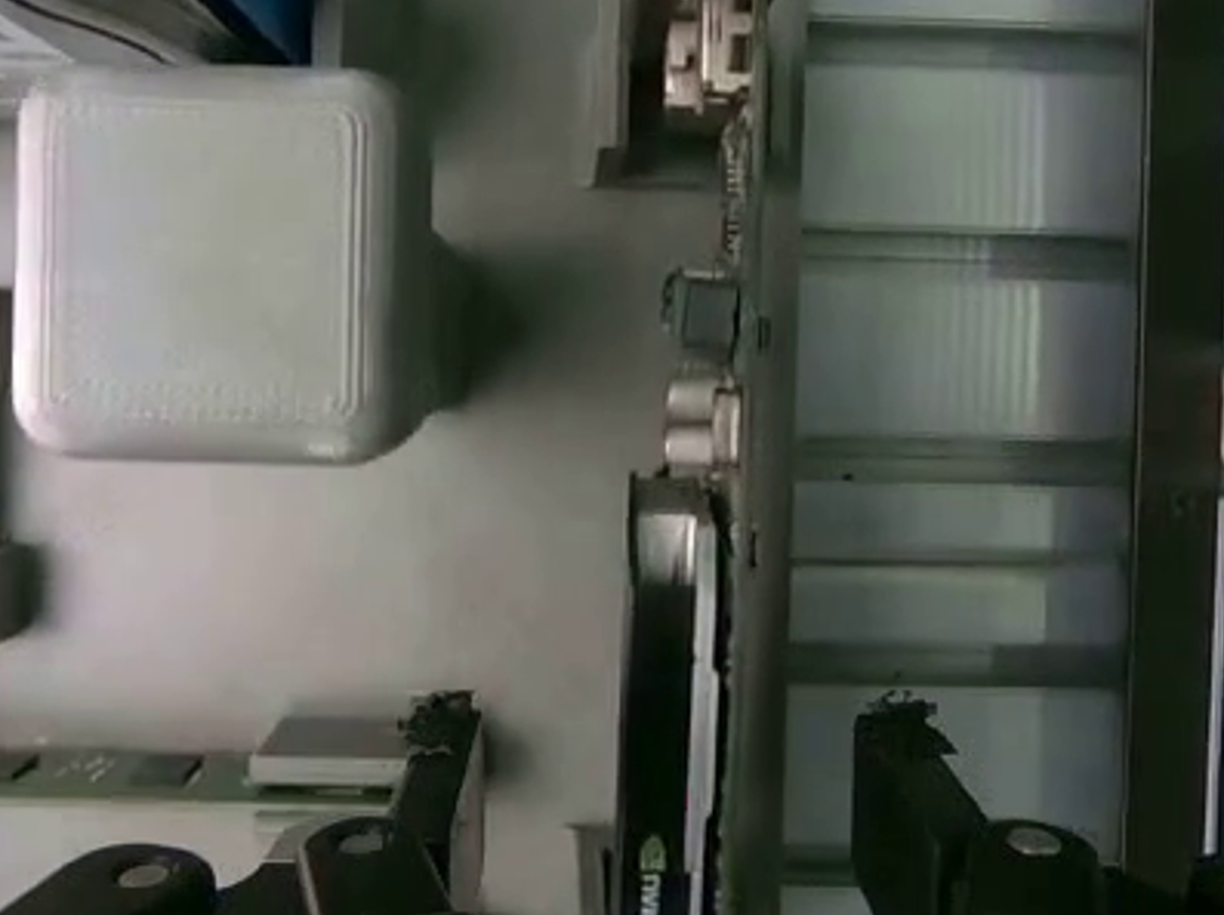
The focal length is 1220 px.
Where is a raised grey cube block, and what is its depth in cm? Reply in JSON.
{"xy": [223, 266], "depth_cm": 8.6}
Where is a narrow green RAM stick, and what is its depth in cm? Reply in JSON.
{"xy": [23, 762], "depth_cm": 21.3}
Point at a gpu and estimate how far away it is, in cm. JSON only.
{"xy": [713, 337], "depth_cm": 15.6}
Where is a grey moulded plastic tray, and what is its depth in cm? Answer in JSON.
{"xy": [235, 648], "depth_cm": 22.6}
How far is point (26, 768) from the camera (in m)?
0.212
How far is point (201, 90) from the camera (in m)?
0.087
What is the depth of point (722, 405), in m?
0.150
